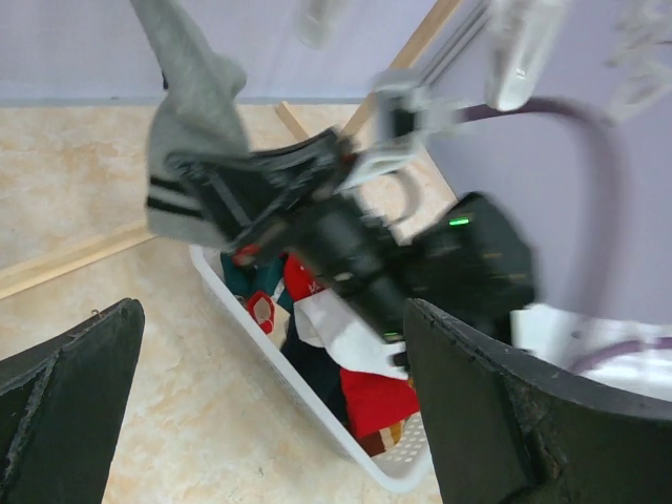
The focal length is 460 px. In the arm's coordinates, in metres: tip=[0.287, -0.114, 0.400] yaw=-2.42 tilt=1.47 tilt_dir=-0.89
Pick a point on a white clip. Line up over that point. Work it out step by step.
White clip: at (525, 21)
Going straight down, the gripper lands at: (133, 474)
Error right in the picture: about 0.065 m
Error up in the picture: about 0.086 m
Picture right, in the arm's axes = (cos(yaw), sin(yaw)) = (cos(-2.42), sin(-2.42)) = (-0.751, -0.661)
Picture up, in the arm's axes = (-sin(yaw), cos(yaw)) = (0.661, -0.751)
Move = error right * picture right + error up * picture up = 0.065 * (-0.751, -0.661) + 0.086 * (0.661, -0.751) = (0.008, -0.108) m
New position = tip + move = (0.287, -0.114) + (0.008, -0.108) = (0.295, -0.222) m
Distance to move = sqrt(0.008^2 + (-0.108)^2) = 0.108 m
Lined up to begin with (within 0.02 m)? 0.108 >= 0.02, so no
